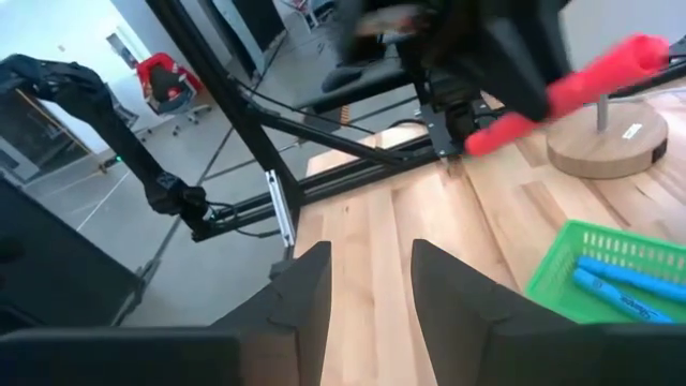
If the image is revealed gradually from the bottom up, which of the red marker at column 635, row 60 or the blue marker at column 590, row 282 appears first? The blue marker.
Using a depth slice that isolates whichever of the red marker at column 635, row 60 and the blue marker at column 590, row 282 is nearer, would the slice contain the blue marker at column 590, row 282? No.
If the frame stays fixed, which way must the picture move to put the green basket at column 654, row 256 in the centre, right or left? Left.
Suppose two copies of the red marker at column 635, row 60 slid sideways at the same speed in opposite directions. Which way, left or right, is the one that exits the photo first going? Right.
